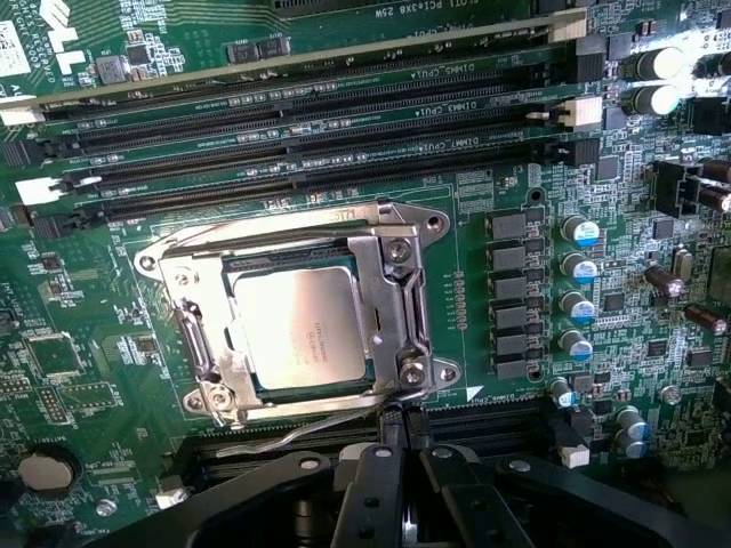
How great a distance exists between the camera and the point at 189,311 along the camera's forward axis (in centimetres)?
14.7

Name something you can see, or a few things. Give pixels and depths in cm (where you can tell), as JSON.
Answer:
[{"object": "thin wire lever", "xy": [283, 442]}, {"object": "green motherboard", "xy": [103, 344], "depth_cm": 15.8}, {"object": "cpu", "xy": [299, 324], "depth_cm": 14.6}]

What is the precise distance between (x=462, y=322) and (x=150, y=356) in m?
0.111

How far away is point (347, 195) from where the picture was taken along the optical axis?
5.41 inches

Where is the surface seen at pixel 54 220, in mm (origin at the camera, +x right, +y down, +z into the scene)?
(-85, -16, 122)

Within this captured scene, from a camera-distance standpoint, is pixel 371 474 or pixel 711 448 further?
pixel 711 448

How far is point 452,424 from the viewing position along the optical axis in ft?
0.546

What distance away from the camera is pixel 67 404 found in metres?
0.168

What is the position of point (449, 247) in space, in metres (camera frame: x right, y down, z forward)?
(0.027, -0.010, 0.145)

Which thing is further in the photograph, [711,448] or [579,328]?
[711,448]

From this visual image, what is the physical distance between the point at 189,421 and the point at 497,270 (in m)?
0.127

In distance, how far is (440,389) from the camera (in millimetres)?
165

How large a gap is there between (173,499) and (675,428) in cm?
19.2

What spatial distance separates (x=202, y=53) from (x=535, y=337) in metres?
0.138

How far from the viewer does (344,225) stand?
5.53 inches

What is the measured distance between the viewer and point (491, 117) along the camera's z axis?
5.00 inches

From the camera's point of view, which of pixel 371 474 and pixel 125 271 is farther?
pixel 125 271

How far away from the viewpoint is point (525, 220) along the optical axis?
0.443 ft
